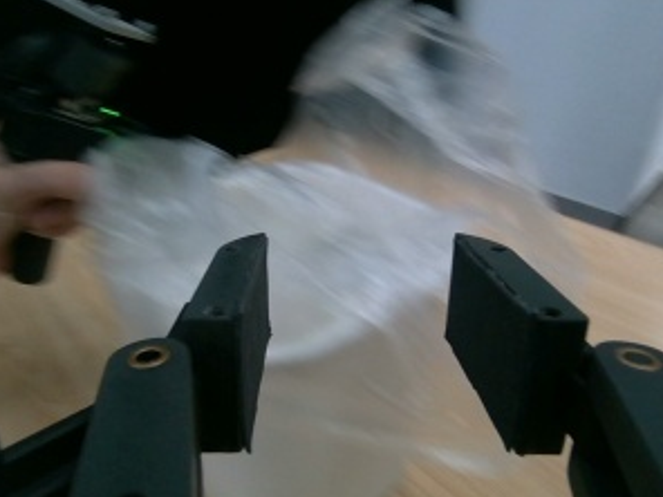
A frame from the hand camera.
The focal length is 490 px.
range to the surface at (x=458, y=435): 302 mm
foreground pick, the surface at (x=32, y=122) vs the surface at (x=648, y=330): the surface at (x=32, y=122)
the surface at (x=142, y=350) depth value: 69 mm
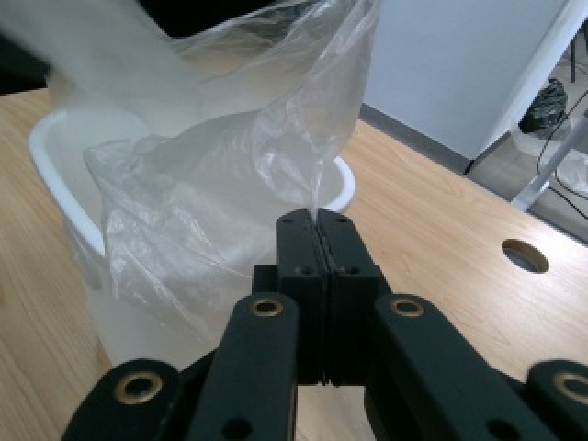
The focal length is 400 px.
range to the surface at (x=366, y=157): 526 mm
foreground pick, the surface at (x=563, y=109) vs the surface at (x=452, y=89): the surface at (x=452, y=89)
the surface at (x=546, y=265) depth value: 434 mm
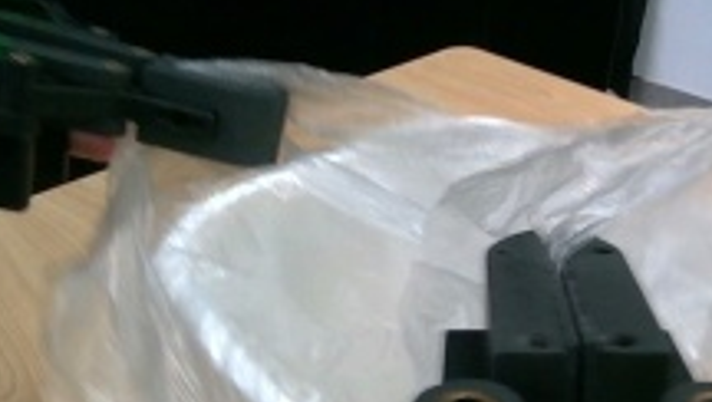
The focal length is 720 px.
range to the surface at (x=357, y=47): 1410 mm
foreground pick, the surface at (x=103, y=47) vs the surface at (x=710, y=28): the surface at (x=103, y=47)
the surface at (x=670, y=255) depth value: 142 mm
